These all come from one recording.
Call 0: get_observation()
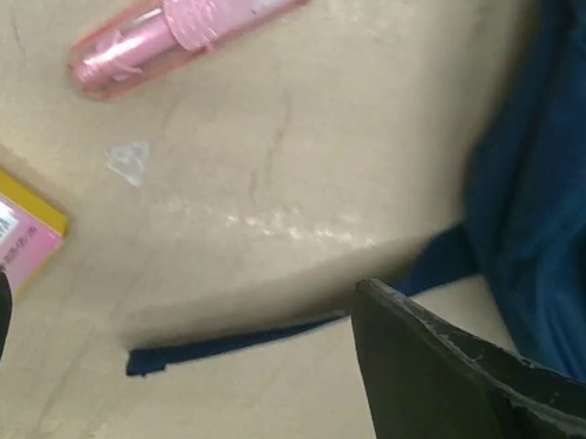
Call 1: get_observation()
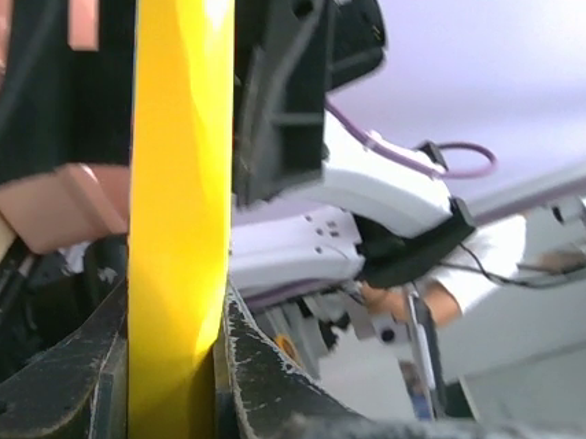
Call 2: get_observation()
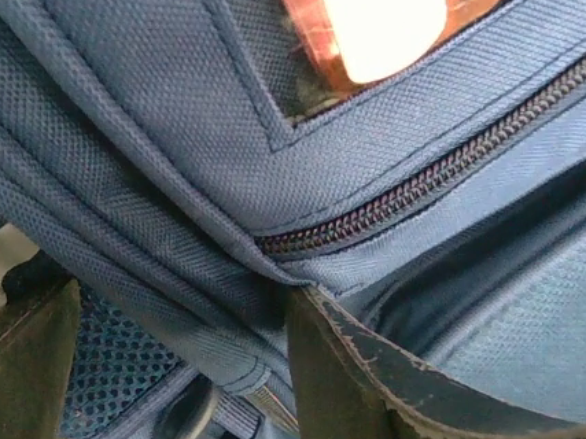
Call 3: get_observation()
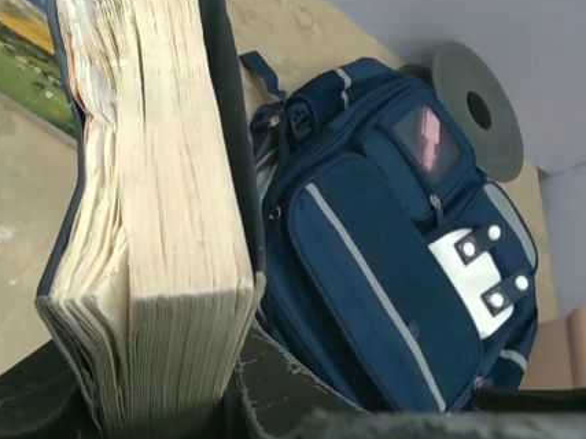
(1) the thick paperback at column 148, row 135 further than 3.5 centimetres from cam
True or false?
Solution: true
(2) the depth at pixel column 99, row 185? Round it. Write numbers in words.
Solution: eight centimetres
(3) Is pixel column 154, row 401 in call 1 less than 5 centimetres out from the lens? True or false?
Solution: false
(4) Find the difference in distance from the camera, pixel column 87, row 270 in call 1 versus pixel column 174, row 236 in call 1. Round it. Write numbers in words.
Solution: forty-four centimetres
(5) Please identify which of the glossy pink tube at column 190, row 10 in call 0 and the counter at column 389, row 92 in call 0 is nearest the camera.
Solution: the glossy pink tube
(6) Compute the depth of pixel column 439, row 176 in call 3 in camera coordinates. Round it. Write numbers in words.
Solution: sixty-seven centimetres
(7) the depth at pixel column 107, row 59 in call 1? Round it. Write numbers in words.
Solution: twenty-four centimetres
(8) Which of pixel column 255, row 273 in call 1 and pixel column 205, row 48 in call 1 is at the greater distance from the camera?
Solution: pixel column 255, row 273 in call 1
